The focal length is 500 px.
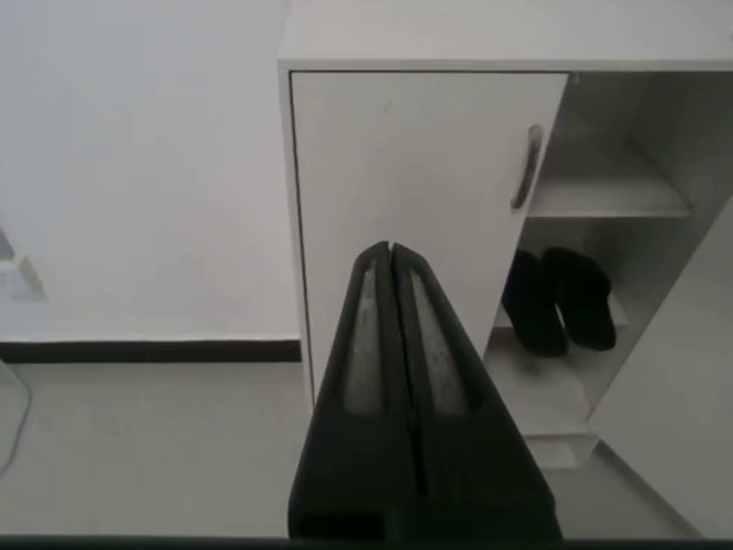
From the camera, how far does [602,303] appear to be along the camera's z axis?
70.0 centimetres

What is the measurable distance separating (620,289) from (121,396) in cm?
86.9

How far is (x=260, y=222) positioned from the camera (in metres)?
0.770

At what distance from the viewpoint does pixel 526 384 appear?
0.840 metres

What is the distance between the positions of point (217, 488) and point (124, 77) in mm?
632

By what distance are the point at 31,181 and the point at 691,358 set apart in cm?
90.0

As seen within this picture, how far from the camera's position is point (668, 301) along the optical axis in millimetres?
593

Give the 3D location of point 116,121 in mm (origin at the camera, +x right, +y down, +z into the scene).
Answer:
(-332, -203, 653)

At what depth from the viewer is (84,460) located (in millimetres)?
835

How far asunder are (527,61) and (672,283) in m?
0.363

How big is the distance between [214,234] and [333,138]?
0.433m

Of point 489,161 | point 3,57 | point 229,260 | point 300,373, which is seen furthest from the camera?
point 300,373

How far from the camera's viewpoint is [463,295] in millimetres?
552

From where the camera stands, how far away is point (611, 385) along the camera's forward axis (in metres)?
0.704

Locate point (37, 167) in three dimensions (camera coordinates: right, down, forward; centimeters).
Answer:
(-46.7, -15.2, 69.1)

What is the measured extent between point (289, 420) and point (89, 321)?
41.0cm

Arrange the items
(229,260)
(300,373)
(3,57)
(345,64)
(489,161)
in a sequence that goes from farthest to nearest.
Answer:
(300,373) → (229,260) → (3,57) → (489,161) → (345,64)

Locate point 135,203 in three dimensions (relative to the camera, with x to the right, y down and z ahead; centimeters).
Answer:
(-34.8, -10.6, 73.8)

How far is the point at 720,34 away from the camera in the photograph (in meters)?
0.438

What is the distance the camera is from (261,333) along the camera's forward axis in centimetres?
94.6

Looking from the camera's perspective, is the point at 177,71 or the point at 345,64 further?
the point at 177,71

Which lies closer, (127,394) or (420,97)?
(420,97)

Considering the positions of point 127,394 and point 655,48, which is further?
point 127,394
